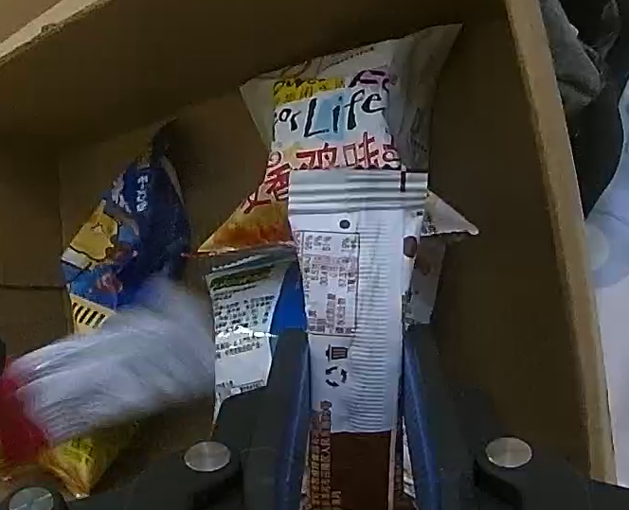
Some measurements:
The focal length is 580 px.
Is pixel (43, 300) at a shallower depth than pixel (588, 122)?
no
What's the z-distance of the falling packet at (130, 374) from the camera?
Maybe 0.215 meters.
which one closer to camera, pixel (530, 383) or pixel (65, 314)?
Should be pixel (530, 383).
